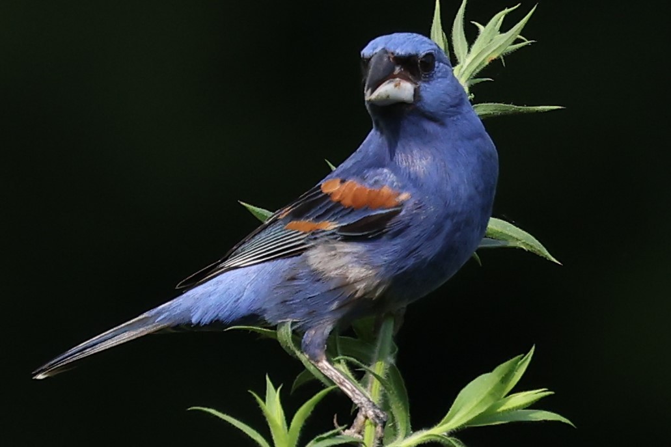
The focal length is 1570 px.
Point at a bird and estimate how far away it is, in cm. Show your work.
Position in the image: (355, 220)
Edges: (36, 375), (476, 113)
Size in the image = sqrt((476 - 36)^2 + (375 - 113)^2) = 512 px
Actual size ≈ 14.8 cm
Depth = focal length * actual size / size in the image = 1570 * 14.8 / 512 = 45.4 cm
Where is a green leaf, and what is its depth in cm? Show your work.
Position in the image: (520, 418)
Edges: (468, 424), (569, 420)
Size in the image = sqrt((569 - 468)^2 + (424 - 420)^2) = 101 px
Actual size ≈ 2.5 cm
Depth = focal length * actual size / size in the image = 1570 * 2.5 / 101 = 38.9 cm
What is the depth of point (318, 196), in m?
0.475
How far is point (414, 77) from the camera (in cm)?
43.2
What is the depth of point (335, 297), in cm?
45.5
